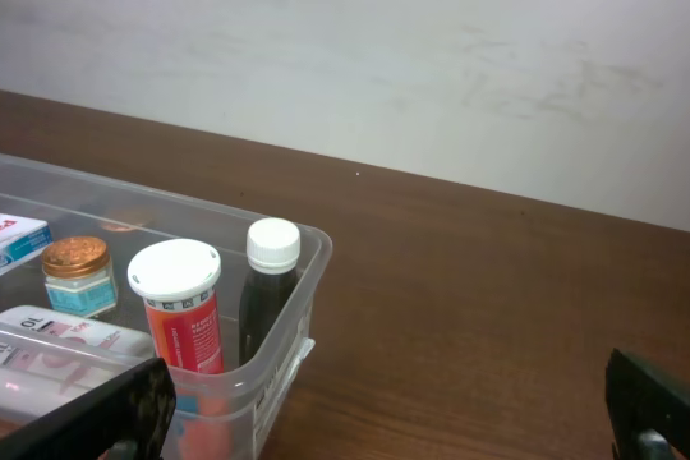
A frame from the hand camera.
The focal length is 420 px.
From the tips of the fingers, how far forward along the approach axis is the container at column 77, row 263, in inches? 6.8 inches
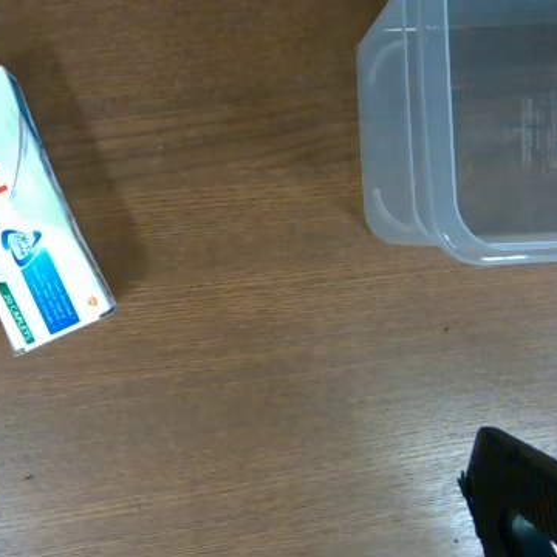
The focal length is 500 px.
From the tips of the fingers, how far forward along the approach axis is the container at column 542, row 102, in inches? 8.7 inches
